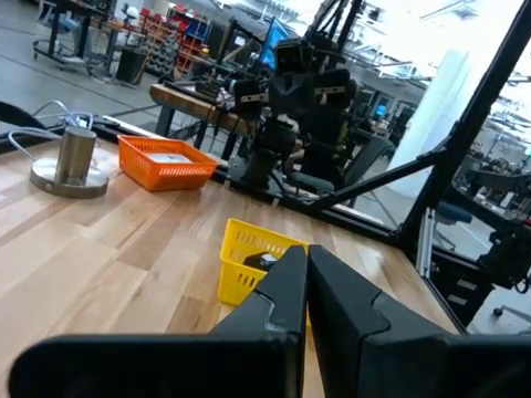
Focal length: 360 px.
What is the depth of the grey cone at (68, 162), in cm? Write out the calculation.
Actual size ~ 9.6 cm
Edge pixels: (68, 126), (68, 197)
Size in the image = 197 - 126 = 71 px
Depth = focal length * actual size / size in the image = 360 * 9.6 / 71 = 48.7 cm
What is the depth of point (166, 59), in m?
4.17
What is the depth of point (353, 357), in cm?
6.3
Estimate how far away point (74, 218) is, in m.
0.45
